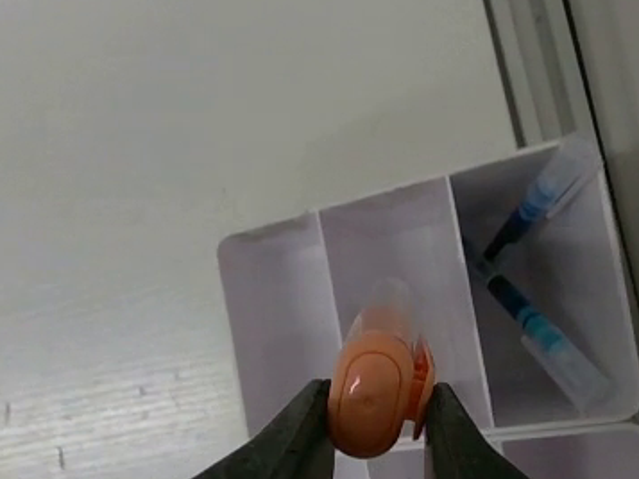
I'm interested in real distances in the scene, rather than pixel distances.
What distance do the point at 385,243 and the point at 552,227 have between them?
0.065 metres

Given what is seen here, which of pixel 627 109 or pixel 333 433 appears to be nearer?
pixel 333 433

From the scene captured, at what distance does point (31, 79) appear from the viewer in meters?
0.393

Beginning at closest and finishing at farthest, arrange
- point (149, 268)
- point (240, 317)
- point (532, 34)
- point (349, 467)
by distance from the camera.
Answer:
point (240, 317), point (349, 467), point (149, 268), point (532, 34)

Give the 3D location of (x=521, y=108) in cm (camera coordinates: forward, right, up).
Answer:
(38.1, 11.1, 7.2)

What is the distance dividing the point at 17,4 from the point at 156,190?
0.400 feet

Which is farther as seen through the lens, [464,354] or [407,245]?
[407,245]

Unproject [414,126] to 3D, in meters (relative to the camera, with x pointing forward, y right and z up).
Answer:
(0.369, 0.050, 0.059)

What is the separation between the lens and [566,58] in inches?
16.22

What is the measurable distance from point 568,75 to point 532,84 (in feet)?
0.085

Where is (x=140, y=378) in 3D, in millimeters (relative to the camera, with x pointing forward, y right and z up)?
(371, -91, -72)

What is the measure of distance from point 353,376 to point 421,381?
14mm

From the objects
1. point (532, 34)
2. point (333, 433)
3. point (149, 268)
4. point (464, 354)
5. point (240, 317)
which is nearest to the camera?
point (333, 433)

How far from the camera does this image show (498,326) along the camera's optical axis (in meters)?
0.297

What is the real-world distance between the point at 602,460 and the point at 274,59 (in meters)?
0.258

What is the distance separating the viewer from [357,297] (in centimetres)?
27.4

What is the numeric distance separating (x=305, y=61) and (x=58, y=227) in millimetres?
154

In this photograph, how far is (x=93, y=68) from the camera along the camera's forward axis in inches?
15.35

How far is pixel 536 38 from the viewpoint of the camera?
0.413 m

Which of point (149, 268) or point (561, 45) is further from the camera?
point (561, 45)

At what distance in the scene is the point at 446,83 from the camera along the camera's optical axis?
37.0cm

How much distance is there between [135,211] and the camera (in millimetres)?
380

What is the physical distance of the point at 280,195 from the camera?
37.3 cm
